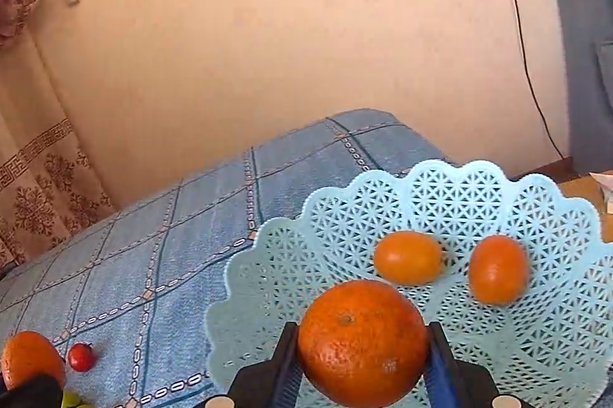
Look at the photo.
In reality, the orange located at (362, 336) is 3.8 centimetres wide.
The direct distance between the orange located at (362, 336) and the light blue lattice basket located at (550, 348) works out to 12.3 centimetres.
